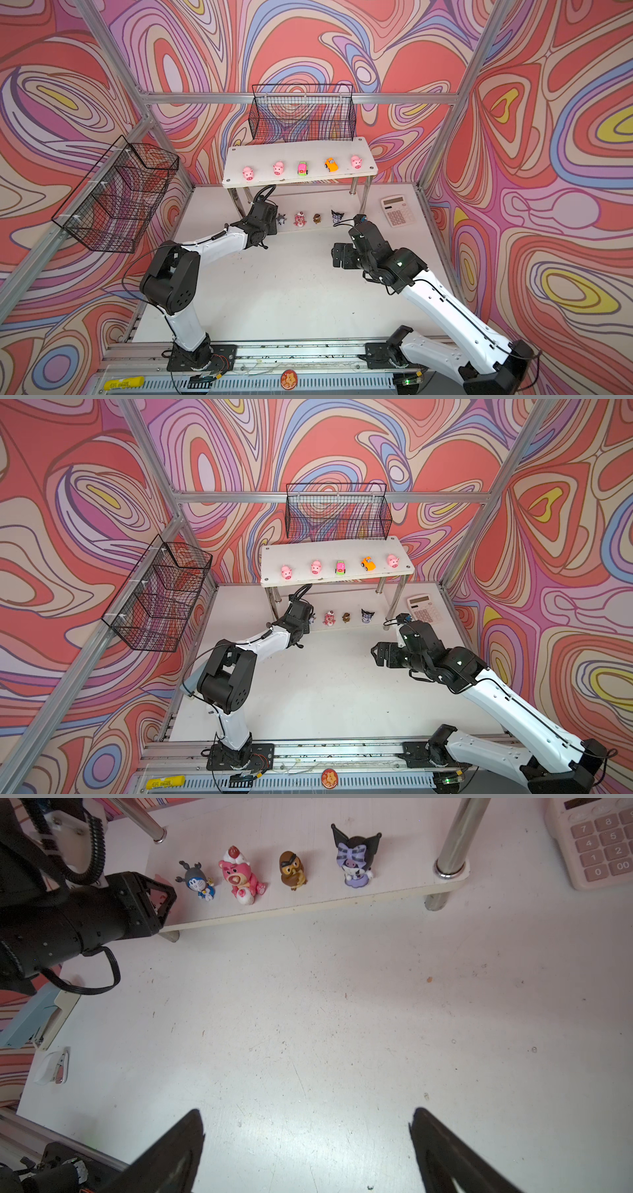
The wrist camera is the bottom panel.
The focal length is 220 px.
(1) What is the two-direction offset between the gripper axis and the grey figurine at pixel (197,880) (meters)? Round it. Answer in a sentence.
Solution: To face the grey figurine at pixel (197,880) head-on, the hand should translate 0.16 meters to the left and 0.08 meters up.
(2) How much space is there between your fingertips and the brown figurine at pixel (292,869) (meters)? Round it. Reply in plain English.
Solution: Distance from the fingertips to the brown figurine at pixel (292,869): 0.27 meters.
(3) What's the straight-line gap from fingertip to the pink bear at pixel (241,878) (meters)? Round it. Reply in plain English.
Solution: Distance from the fingertips to the pink bear at pixel (241,878): 0.29 meters.
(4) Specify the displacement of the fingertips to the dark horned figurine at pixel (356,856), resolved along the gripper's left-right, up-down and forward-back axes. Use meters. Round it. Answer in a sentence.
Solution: To bring the fingertips to the dark horned figurine at pixel (356,856), the gripper must move 0.05 meters to the right, 0.11 meters up and 0.20 meters forward.
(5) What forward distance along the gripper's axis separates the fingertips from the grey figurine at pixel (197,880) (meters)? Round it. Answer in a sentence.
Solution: Counting only the direction the gripper points, the grey figurine at pixel (197,880) is ahead of the jaw tips by 0.29 meters.
